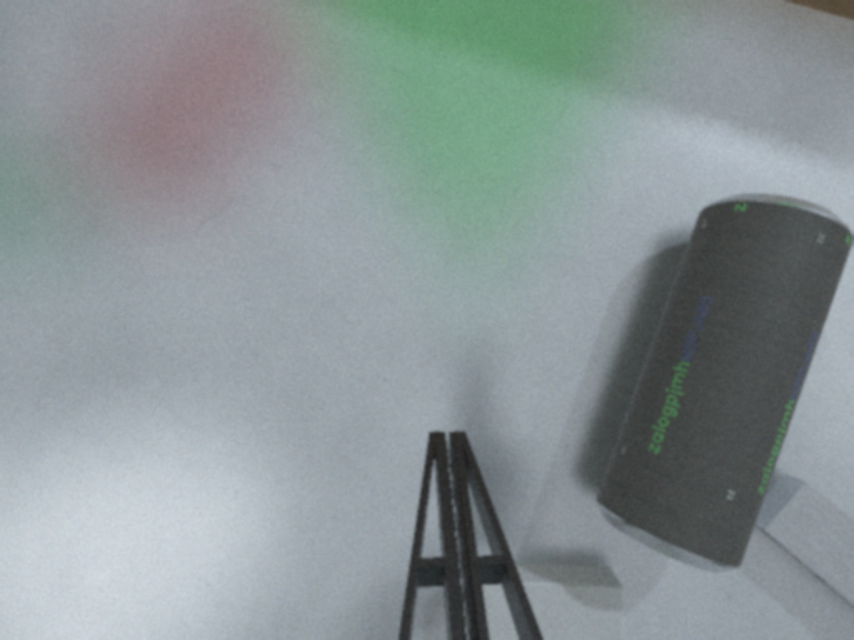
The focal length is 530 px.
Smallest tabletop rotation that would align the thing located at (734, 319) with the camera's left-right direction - 69 degrees
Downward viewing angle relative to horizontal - 84 degrees
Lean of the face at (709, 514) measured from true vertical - 88 degrees
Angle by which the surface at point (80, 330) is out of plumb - 90 degrees
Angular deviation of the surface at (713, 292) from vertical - 43 degrees
